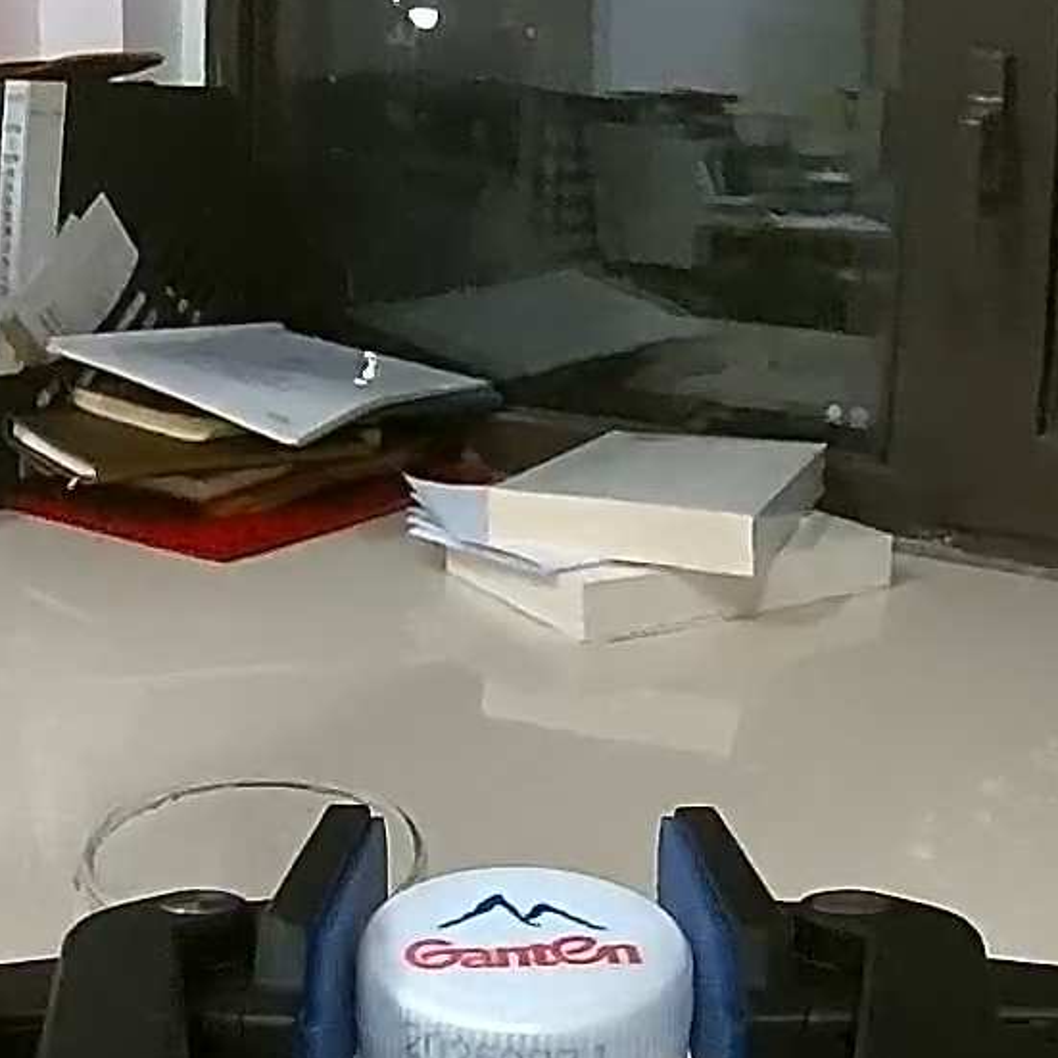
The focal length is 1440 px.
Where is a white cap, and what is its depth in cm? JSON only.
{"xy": [523, 1005], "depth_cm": 10.0}
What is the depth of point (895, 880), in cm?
51.4
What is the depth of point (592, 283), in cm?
111.0
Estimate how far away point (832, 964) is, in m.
0.100
